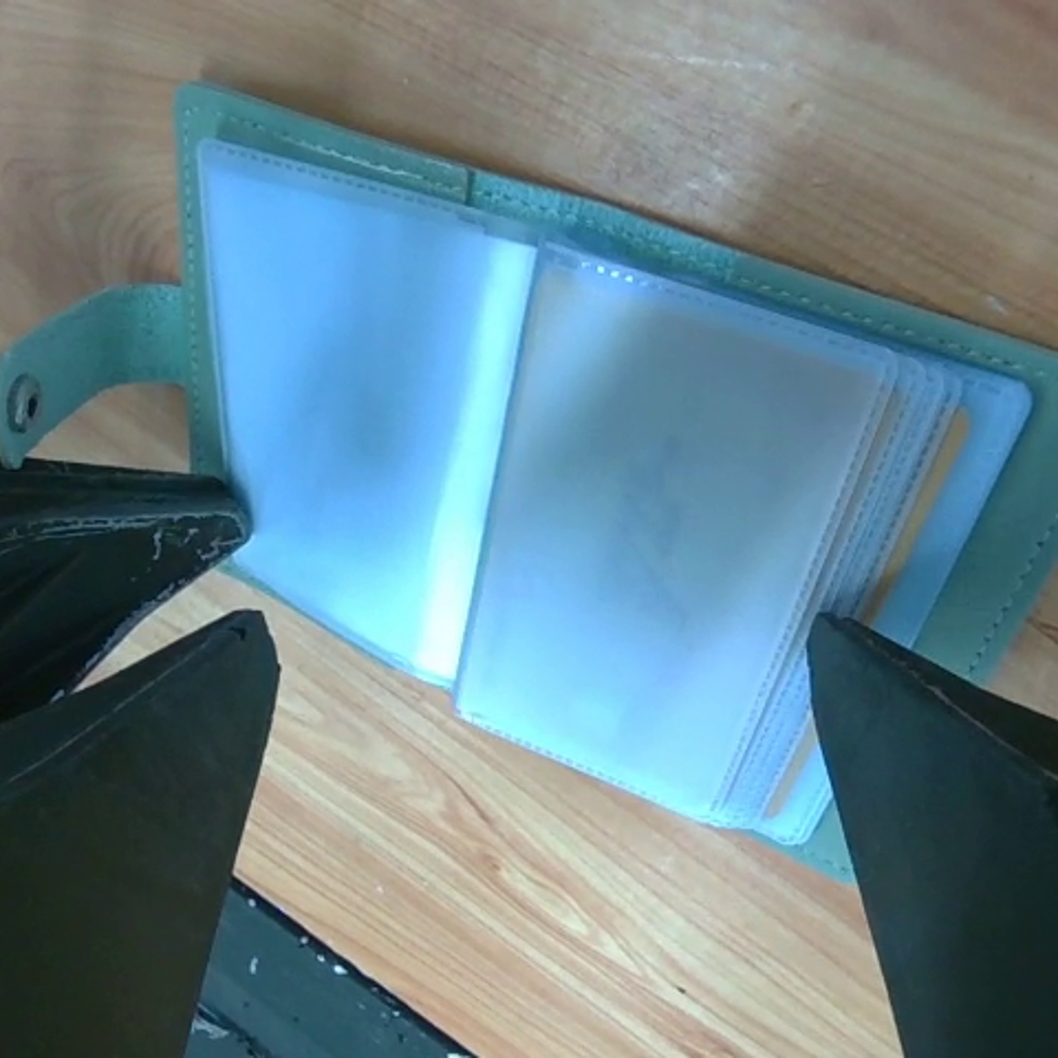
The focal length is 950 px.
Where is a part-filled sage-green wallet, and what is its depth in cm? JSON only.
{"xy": [596, 446], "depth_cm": 15.0}
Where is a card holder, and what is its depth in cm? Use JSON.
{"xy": [413, 296], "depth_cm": 15.6}
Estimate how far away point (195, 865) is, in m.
0.112
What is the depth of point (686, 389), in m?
0.140
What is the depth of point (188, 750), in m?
0.109
